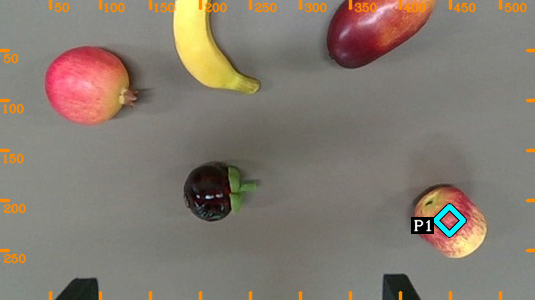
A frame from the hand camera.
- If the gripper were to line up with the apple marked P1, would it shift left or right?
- Right.
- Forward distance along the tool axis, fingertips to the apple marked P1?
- About 32.6 cm.
